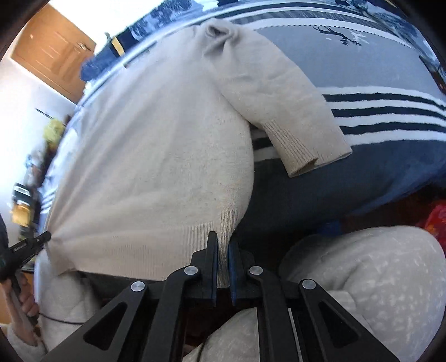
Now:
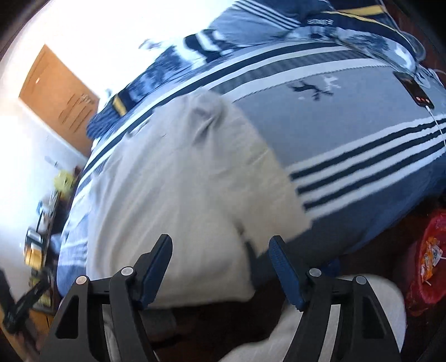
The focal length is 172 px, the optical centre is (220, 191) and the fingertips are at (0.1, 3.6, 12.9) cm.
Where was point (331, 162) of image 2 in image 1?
[365, 96]
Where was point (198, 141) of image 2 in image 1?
[210, 53]
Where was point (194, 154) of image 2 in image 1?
[205, 65]
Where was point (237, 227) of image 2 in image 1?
[253, 136]
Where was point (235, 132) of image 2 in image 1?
[256, 50]
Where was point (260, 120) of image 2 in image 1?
[283, 46]
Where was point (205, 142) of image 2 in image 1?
[219, 55]
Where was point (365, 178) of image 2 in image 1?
[398, 123]
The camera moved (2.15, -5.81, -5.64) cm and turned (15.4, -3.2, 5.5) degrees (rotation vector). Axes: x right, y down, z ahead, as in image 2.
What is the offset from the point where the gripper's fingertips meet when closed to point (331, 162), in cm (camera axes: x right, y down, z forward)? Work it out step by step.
In image 1: (365, 96)
Lens distortion: too large to triangulate
Estimated depth: about 20.9 cm
Right of the camera: about 16.1 cm
Down from the camera: about -4.2 cm
Offset = (right, down, depth) - fingertips = (16.1, -4.2, 20.9) - (0.1, 3.6, 12.9) = (16.0, -7.8, 8.0) cm
Between the fingers? no
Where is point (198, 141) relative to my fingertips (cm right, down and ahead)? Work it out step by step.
In image 1: (210, 53)
Lens distortion: too large to triangulate
Estimated depth: about 33.8 cm
Right of the camera: about -4.5 cm
Down from the camera: about -10.2 cm
Offset = (right, down, depth) - fingertips = (-4.5, -10.2, 33.8) - (0.1, 3.6, 12.9) = (-4.6, -13.8, 20.9) cm
Between the fingers? no
